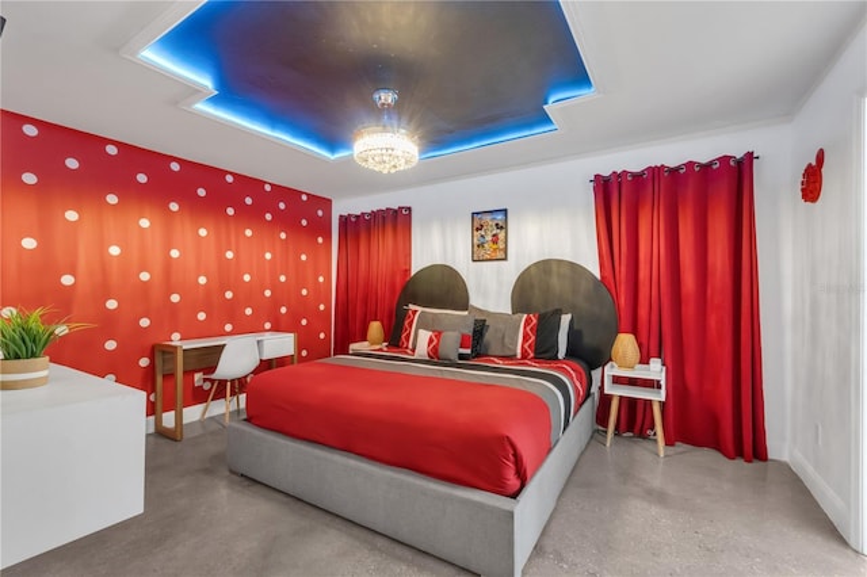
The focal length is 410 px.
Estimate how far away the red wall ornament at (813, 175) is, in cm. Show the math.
Opposite edges: (819, 148), (814, 203)
Physical span: about 31.9 cm
Apparent span = sqrt((819 - 814)^2 + (203 - 148)^2) = 55 px
Distance = focal length * physical span / apparent span = 410 * 31.9 / 55 = 237.8 cm
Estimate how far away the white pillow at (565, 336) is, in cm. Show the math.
Opposite edges: (566, 313), (560, 359)
Physical span: about 38.3 cm
Apparent span = sqrt((566 - 560)^2 + (359 - 313)^2) = 46 px
Distance = focal length * physical span / apparent span = 410 * 38.3 / 46 = 341.4 cm
